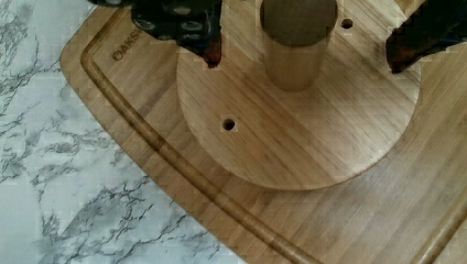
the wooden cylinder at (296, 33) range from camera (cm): 13
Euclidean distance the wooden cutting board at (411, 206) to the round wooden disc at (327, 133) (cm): 7
